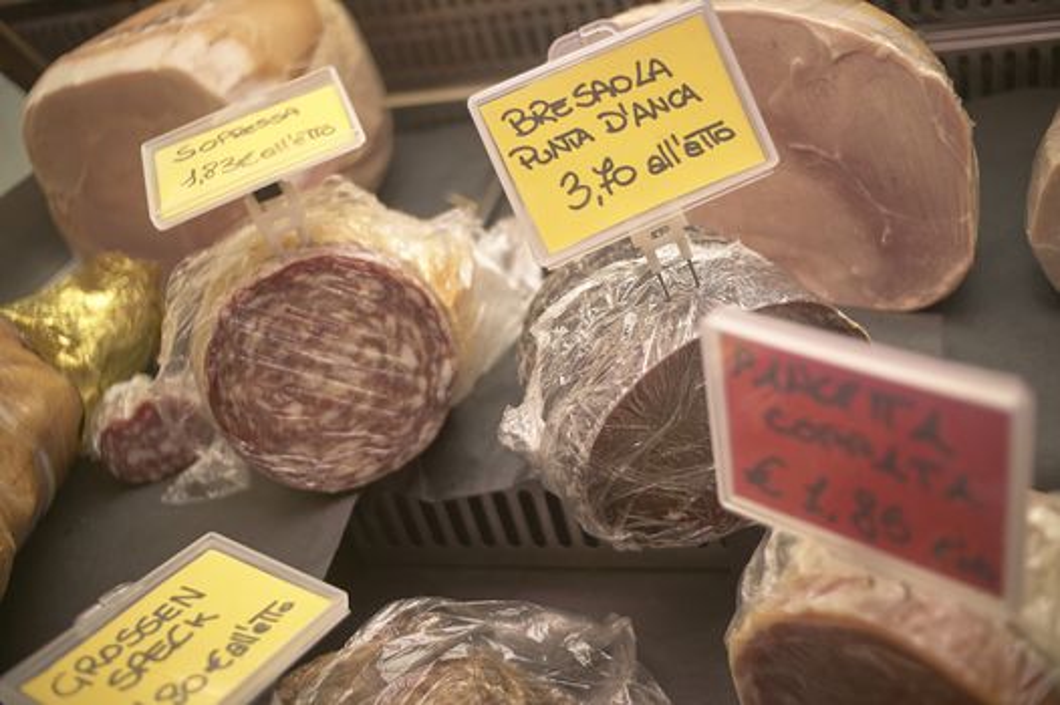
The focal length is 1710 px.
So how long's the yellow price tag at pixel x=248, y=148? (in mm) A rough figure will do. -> roughly 95mm
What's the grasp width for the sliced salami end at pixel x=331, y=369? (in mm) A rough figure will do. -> roughly 111mm
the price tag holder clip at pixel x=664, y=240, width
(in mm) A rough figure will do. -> roughly 23mm
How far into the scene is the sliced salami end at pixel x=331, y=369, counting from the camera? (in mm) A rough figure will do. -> roughly 754mm
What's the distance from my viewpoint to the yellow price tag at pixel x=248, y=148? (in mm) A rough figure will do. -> roughly 737mm
